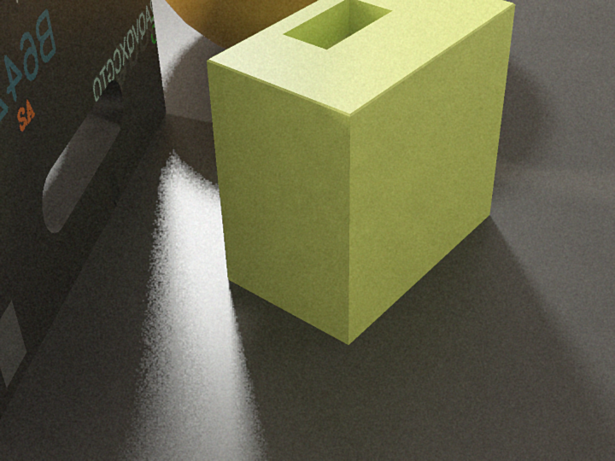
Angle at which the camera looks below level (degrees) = 38
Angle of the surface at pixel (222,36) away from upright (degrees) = 33
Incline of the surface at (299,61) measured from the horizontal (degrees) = 0
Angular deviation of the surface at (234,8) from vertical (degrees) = 11
